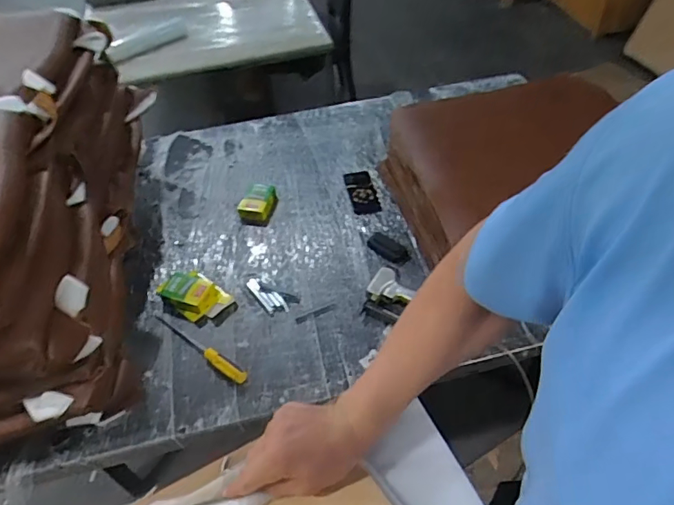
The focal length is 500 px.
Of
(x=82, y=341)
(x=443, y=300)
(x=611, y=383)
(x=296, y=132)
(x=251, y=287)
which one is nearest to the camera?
(x=611, y=383)

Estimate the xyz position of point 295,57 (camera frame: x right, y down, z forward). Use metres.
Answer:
(-0.192, -0.907, 2.325)

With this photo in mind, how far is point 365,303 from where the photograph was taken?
114.0 centimetres

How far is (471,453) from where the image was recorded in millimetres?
1660

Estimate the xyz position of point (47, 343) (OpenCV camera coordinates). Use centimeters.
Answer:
(-43.4, 13.6, 75.0)

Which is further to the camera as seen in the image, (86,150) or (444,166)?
(444,166)

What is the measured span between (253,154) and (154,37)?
100.0cm

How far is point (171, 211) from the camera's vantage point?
1408mm

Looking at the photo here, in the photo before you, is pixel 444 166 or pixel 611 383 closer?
pixel 611 383

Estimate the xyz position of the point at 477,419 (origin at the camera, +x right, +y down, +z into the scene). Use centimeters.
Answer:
(46.2, 55.0, 164.3)

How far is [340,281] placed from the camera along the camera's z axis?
1.217 metres

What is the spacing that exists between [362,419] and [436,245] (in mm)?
840

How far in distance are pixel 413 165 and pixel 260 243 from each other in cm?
44.8

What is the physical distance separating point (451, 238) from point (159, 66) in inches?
66.45

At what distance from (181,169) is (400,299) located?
81.8 cm

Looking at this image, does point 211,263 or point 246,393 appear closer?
point 246,393

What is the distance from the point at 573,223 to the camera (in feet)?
0.935

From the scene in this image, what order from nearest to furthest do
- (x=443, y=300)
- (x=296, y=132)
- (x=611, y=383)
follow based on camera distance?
(x=611, y=383) → (x=443, y=300) → (x=296, y=132)

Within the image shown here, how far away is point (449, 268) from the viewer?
0.476 metres

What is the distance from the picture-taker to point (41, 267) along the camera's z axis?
823 millimetres

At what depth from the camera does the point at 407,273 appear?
4.001ft

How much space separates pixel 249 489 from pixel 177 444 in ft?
1.852

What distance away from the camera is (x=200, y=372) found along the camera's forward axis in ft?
3.505
